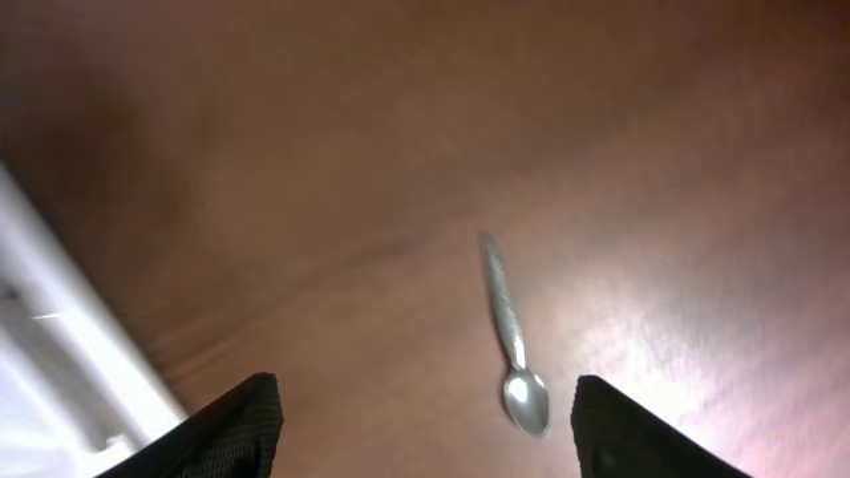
What left-right and up-down translation of the end effector aligns it with the metal spoon @ <526, 396>, leaving depth alone? Reply in plain English.
Lining the jaws up with the metal spoon @ <526, 396> requires a translation of 0.07 m to the right and 0.14 m down.
